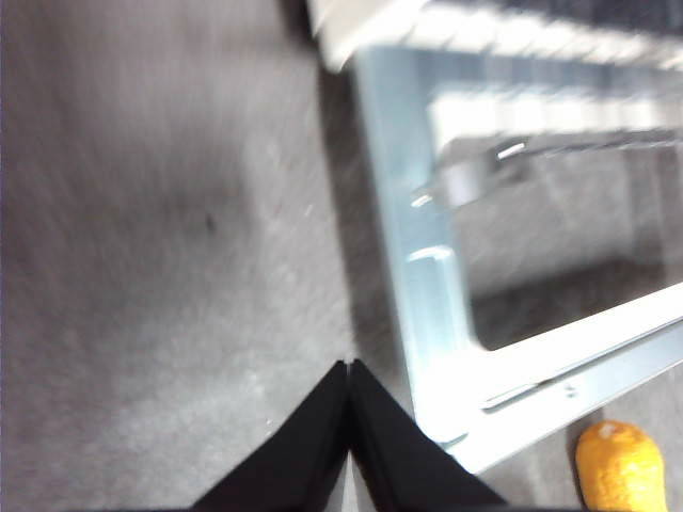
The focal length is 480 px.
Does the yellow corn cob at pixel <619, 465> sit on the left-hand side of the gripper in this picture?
No.
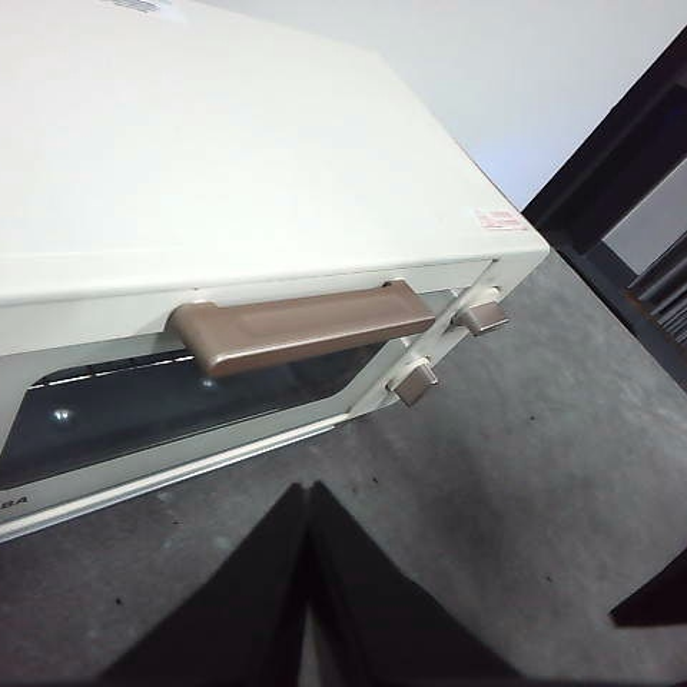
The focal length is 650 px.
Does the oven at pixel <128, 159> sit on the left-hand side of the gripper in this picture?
Yes.
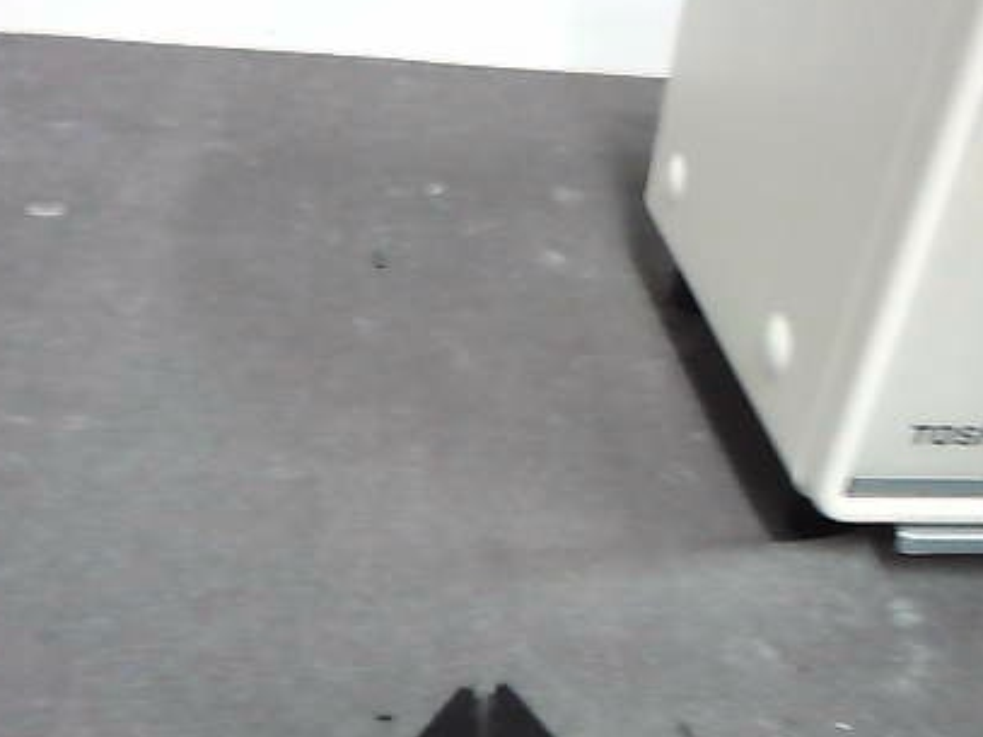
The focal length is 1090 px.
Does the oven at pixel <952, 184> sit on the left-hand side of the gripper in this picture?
No.
